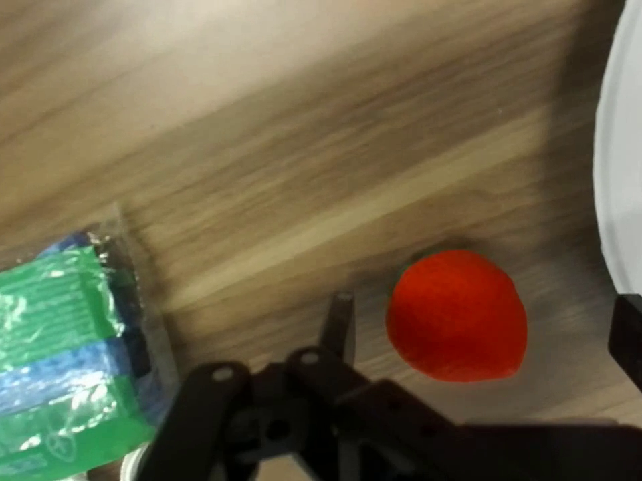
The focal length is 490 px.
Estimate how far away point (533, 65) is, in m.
0.155
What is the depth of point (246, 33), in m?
0.146
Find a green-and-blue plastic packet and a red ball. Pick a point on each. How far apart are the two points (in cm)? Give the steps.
Green-and-blue plastic packet: pixel (49, 367), depth ≈ 15.0 cm
Red ball: pixel (457, 316), depth ≈ 14.4 cm
Offset in the image plane ≈ 12.5 cm
Depth offset = 15.0 - 14.4 = 0.6 cm
Distance = sqrt(offset in the image plane^2 + depth offset^2) = sqrt(12.5^2 + 0.6^2) = 12.5 cm
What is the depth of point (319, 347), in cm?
11.9
